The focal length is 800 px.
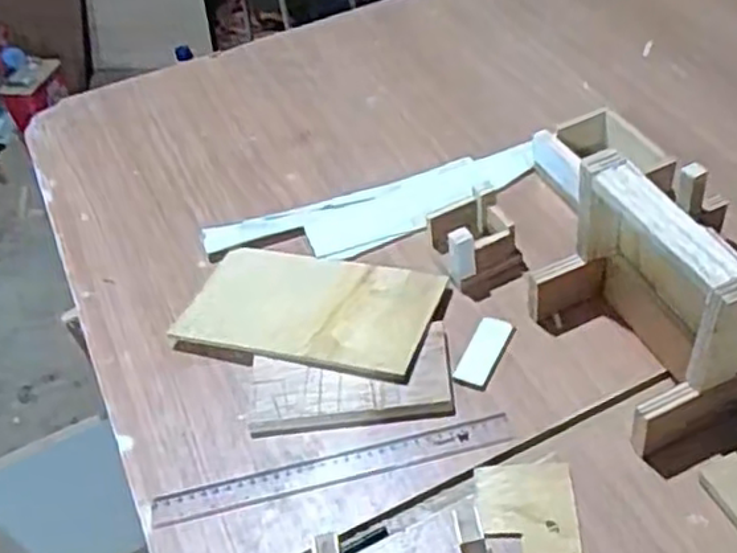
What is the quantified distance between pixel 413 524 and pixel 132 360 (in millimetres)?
341

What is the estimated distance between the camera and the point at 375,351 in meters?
0.72

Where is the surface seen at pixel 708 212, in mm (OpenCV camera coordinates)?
(329, -63, 747)

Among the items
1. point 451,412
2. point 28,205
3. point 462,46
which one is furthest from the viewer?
point 28,205

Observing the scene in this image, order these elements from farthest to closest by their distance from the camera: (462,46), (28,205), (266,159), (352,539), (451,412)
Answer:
(28,205), (462,46), (266,159), (451,412), (352,539)

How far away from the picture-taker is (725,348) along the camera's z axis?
57.3cm

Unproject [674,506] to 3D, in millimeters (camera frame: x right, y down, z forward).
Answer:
(240, 181, 596)

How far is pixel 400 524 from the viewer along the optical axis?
62.6 centimetres

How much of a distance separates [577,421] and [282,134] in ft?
1.83

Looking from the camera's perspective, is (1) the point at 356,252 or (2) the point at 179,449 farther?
(1) the point at 356,252

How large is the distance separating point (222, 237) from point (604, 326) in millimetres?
414

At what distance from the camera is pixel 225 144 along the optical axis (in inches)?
39.13

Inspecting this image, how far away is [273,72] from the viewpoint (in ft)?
3.68

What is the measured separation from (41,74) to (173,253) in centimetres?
182.7

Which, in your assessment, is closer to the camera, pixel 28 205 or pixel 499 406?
pixel 499 406

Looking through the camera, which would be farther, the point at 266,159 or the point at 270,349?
the point at 266,159

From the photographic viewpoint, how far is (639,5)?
42.56 inches

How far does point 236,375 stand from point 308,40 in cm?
60.1

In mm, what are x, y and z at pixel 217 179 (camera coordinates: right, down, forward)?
(-177, -114, 991)

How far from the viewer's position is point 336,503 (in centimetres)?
64.8

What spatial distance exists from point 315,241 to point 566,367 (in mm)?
306

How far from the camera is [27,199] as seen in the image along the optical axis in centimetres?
232.1

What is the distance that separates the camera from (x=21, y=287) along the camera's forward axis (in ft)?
6.76
